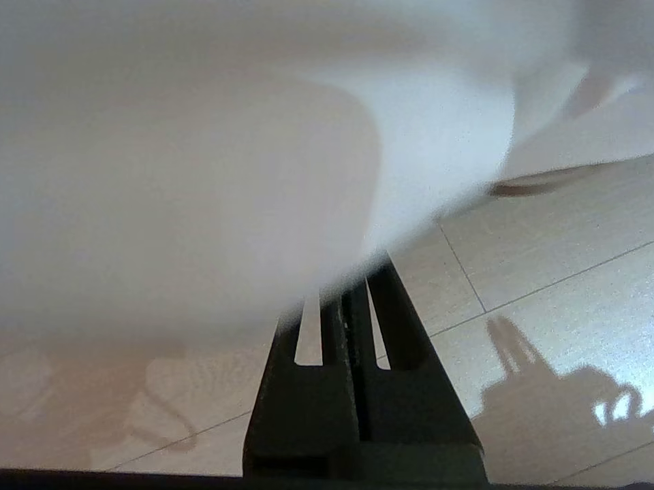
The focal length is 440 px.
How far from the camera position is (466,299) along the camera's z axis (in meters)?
0.569

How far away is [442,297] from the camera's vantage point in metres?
0.570

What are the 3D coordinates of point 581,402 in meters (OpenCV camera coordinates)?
(0.295, 0.183, 0.526)

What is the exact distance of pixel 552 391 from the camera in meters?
0.530

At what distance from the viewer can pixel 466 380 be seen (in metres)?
0.537

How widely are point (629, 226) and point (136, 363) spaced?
0.660 m

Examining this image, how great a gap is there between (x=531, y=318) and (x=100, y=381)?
55.0 centimetres

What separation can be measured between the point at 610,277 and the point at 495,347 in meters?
0.170

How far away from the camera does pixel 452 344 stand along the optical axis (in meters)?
0.554

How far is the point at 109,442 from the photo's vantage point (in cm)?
52.7

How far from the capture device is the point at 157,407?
21.18 inches

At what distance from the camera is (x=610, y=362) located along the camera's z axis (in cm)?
53.8

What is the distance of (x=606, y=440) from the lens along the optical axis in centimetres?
51.2

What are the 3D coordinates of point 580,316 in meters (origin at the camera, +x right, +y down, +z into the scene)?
(0.308, 0.087, 0.555)

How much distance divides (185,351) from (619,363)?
527mm

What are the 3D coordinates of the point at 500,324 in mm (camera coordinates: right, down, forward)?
(213, 99, 558)

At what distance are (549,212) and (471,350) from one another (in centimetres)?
21.2

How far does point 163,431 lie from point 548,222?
559 mm
